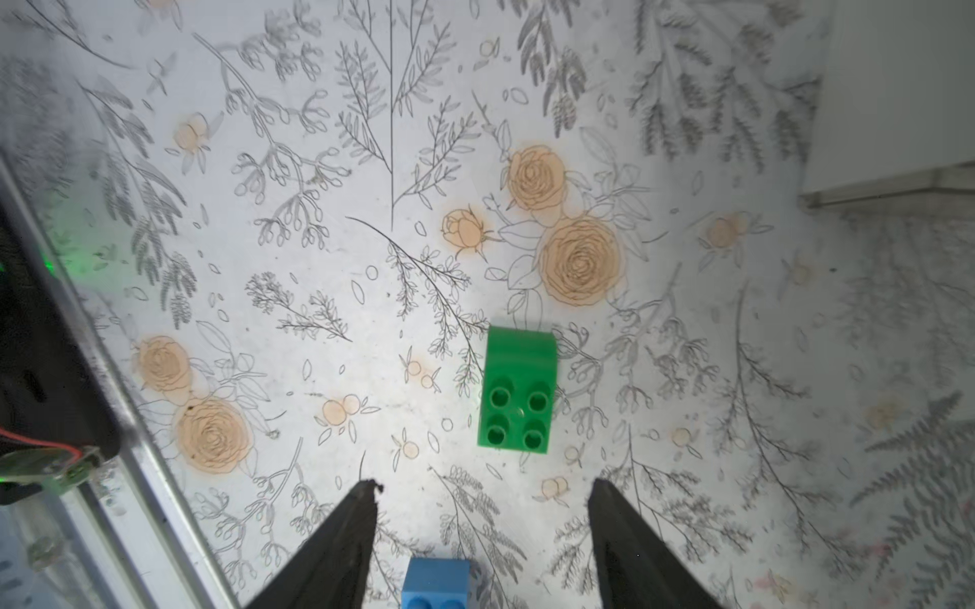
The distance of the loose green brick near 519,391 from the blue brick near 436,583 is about 10.4 cm.
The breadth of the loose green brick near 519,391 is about 3.1 cm.
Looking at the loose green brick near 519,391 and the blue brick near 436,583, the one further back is the blue brick.
